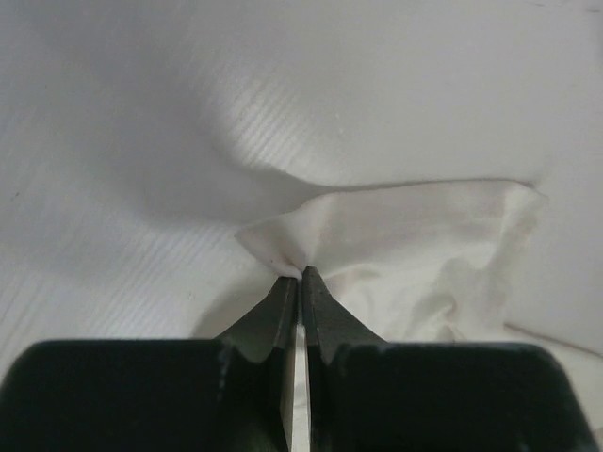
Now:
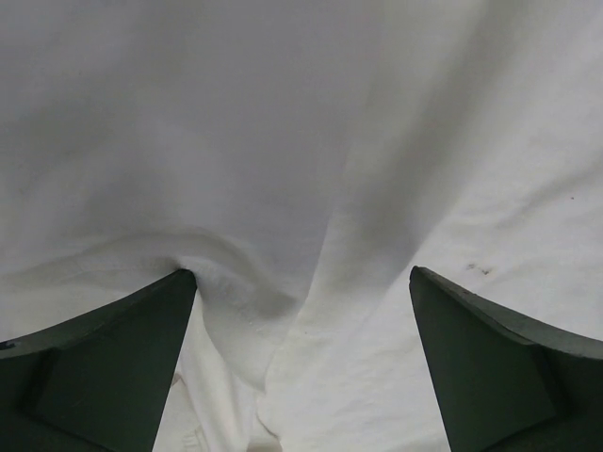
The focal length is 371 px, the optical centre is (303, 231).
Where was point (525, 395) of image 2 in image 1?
on the gripper
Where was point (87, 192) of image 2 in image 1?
[233, 312]
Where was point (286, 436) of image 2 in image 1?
out of view
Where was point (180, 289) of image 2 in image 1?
on the gripper
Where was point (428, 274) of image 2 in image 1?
on the gripper
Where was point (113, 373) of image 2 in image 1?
on the gripper
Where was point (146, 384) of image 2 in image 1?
on the gripper
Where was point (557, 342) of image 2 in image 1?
on the gripper
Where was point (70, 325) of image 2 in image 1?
on the gripper
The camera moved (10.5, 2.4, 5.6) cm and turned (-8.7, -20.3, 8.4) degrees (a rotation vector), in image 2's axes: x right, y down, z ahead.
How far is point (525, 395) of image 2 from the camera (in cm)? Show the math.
Match in image 1: it moves with the camera, so can't triangulate
Depth ≈ 7.1 cm
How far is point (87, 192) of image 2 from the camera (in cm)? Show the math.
Match in image 1: (233, 312)
Lens distortion: small
Corrected for the turn = (233, 312) rotated by (8.7, 20.3, -8.4) degrees = (374, 254)
Parallax in x = 374 − 87 = 287 px
Pixels from centre = 374 − 303 = 71 px
Depth = (focal length × move right − pixels from centre × move ahead) / parallax = (371 × 10.5 − 71 × 5.6) / 287 = (3895.5 − 397.6) / 287 = 3497.9 / 287 = 12.2 cm
